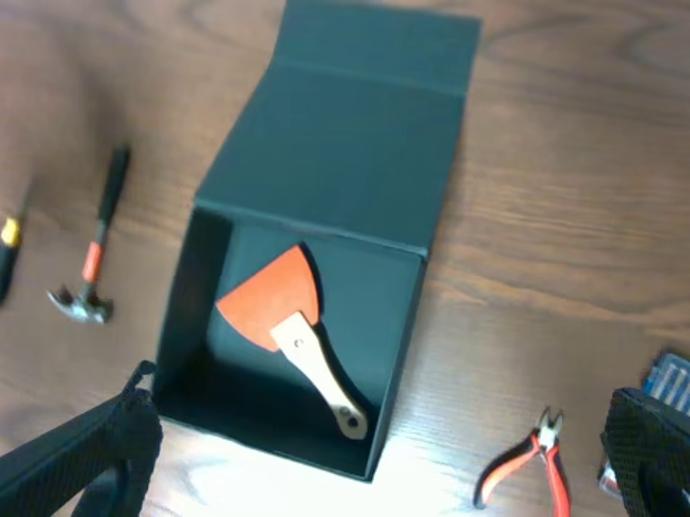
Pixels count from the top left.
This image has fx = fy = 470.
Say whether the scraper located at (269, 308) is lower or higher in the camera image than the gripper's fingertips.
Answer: Higher.
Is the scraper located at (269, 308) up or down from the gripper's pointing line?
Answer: Down.
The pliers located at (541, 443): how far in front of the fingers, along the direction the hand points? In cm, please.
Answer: 23.6 cm.
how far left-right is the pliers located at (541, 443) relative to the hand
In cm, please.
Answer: Right by 14.4 cm.
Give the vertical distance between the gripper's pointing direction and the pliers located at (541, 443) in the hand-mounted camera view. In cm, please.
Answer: Down by 25.2 cm.
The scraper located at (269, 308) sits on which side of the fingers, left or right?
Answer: Left.
